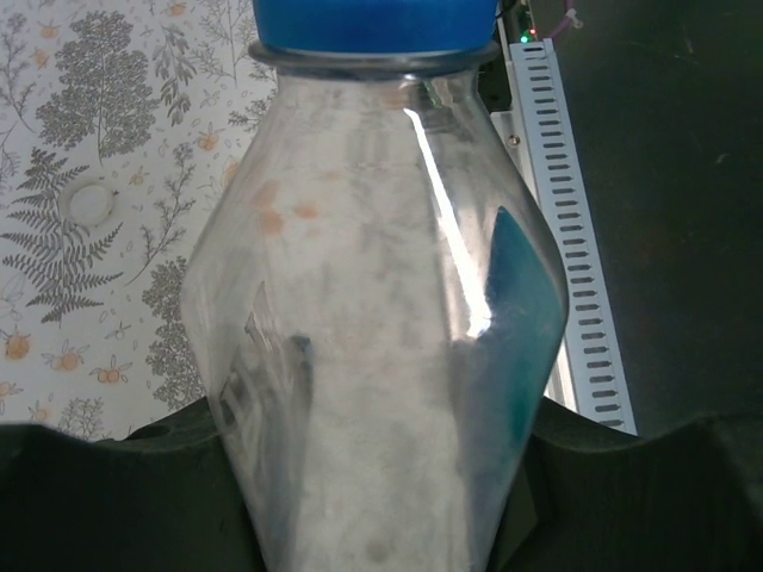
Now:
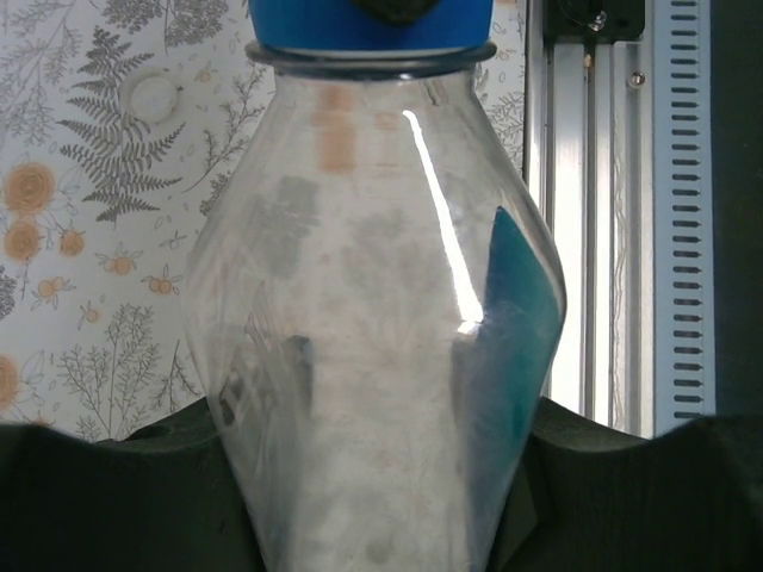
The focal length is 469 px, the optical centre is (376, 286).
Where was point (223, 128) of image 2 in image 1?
[158, 223]
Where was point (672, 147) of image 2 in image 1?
[553, 191]
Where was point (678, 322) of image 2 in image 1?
[586, 340]
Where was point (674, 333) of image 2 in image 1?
[584, 350]
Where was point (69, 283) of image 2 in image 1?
[16, 386]
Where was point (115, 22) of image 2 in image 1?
[51, 142]
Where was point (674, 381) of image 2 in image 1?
[592, 394]
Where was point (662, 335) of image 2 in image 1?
[574, 354]
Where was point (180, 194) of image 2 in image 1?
[122, 288]
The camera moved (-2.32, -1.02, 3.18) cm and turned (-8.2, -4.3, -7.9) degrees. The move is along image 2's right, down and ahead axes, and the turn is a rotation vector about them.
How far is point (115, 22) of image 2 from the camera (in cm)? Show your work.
In image 1: (51, 142)
Lens distortion: small
Without the rotation = (51, 142) rotated by (8.2, 4.3, 7.9) degrees = (110, 31)
Parallax in y = 31 - 22 = 9 px, too small to triangulate
Depth by eye ≈ 36.5 cm
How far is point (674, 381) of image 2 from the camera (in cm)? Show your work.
In image 1: (592, 394)
Lens distortion: small
Without the rotation = (592, 394) rotated by (8.2, 4.3, 7.9) degrees = (617, 359)
Parallax in x = 617 - 674 = -57 px
Pixels from centre = 617 - 376 = 241 px
Depth = (focal length · move right - pixels from centre · move ahead) / parallax = (469 · (-2.32) - 241 · 3.18) / (-57) = (-1088.08 - 766.38) / (-57) = -1854.46 / (-57) = 32.5 cm
